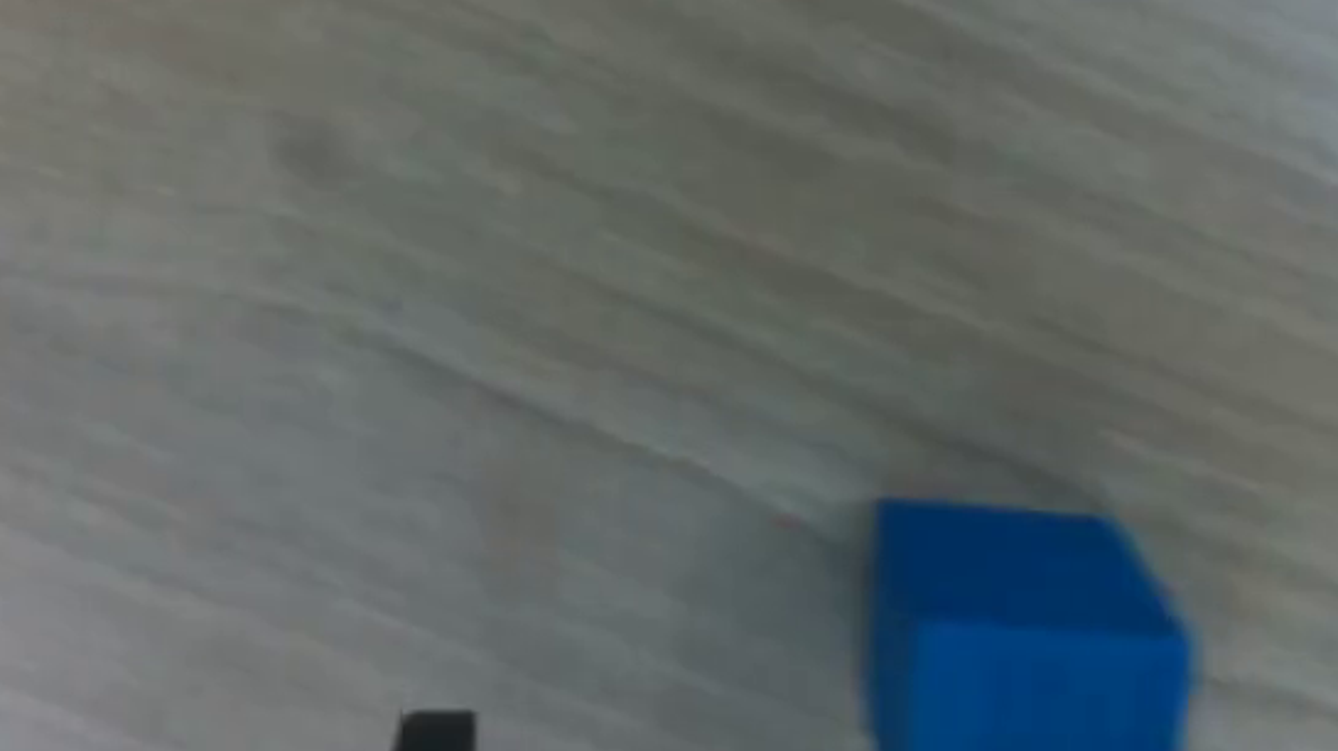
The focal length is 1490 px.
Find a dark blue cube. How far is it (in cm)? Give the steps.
Pixel: (1032, 658)
Edge pixels: (872, 656), (1189, 656)
Size in the image = 1189 - 872 = 317 px
Physical size ≈ 3.2 cm
Depth = focal length · physical size / size in the image = 1490 · 3.2 / 317 = 15.0 cm
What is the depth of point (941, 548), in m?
0.15
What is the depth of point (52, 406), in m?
0.17
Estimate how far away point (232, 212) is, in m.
0.16
